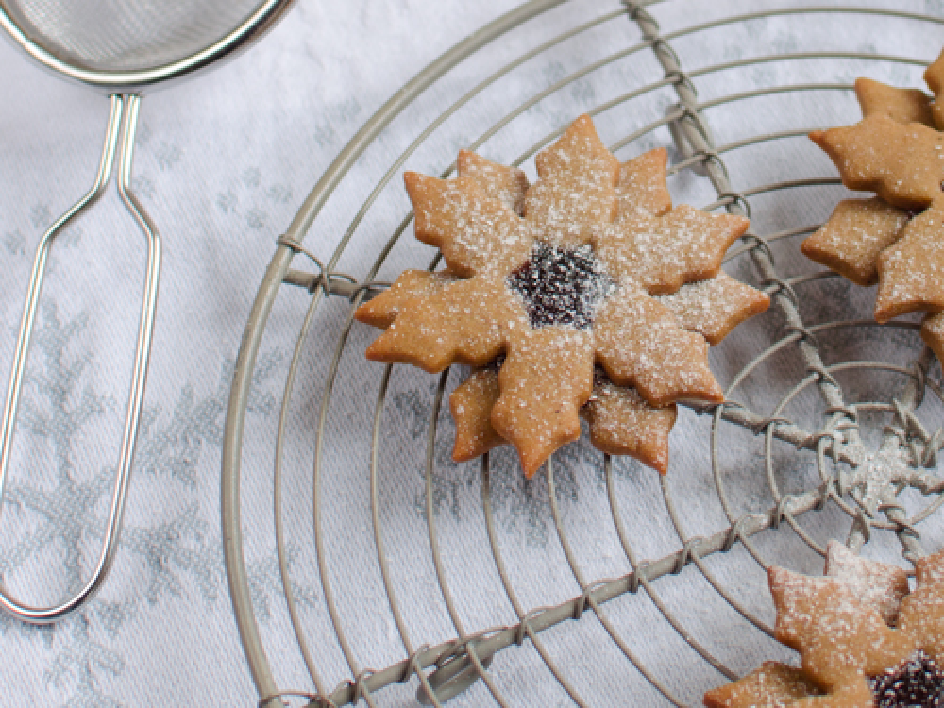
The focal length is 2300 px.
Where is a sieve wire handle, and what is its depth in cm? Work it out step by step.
Location: (140, 369)
Opposite edges: (31, 618), (131, 97)
Size in the image = sqrt((131 - 31)^2 + (618 - 97)^2) = 531 px
True size: about 9.6 cm
Distance from the camera = focal length * true size / size in the image = 2300 * 9.6 / 531 = 41.6 cm
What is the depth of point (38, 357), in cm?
40.7
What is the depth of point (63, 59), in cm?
41.9
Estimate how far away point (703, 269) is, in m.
0.38
